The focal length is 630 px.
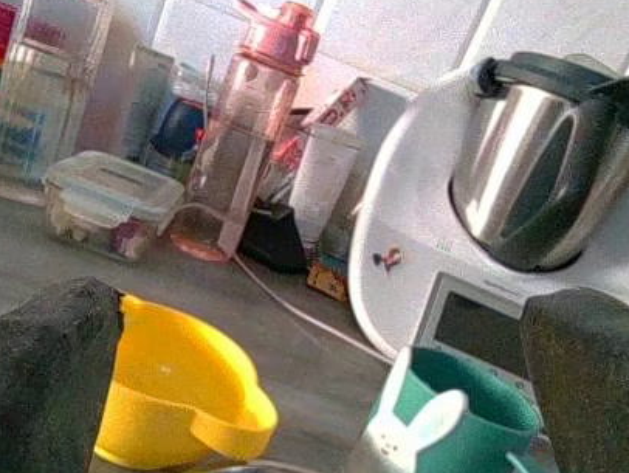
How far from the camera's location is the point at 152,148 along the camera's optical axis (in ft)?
2.460

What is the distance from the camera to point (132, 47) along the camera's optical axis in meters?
0.763

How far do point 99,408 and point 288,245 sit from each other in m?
0.627

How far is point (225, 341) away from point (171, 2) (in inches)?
21.78

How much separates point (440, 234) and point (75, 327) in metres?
0.562

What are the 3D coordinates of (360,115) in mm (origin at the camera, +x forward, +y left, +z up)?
(797, -55, 151)

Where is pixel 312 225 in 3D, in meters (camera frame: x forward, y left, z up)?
(0.747, 0.004, 0.013)

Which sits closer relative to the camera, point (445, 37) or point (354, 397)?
point (354, 397)

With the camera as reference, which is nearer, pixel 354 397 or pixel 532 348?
pixel 532 348

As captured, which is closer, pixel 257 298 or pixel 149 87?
pixel 257 298

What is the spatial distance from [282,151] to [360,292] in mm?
252

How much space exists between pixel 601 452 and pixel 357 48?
2.484 feet

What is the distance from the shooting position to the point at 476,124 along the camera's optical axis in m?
0.654

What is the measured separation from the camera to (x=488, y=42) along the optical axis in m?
0.805

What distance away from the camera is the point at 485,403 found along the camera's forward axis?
368 mm

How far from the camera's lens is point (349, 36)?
2.590 ft

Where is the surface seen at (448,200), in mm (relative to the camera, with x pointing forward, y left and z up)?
(648, -134, 36)

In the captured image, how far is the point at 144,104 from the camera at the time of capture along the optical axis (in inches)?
29.60

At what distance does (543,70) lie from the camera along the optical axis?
1.967 ft

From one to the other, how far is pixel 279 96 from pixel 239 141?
0.196 feet

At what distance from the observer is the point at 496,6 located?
795 mm

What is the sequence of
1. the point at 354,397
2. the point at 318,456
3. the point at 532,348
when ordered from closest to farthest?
the point at 532,348
the point at 318,456
the point at 354,397

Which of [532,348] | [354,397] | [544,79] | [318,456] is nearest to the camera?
[532,348]
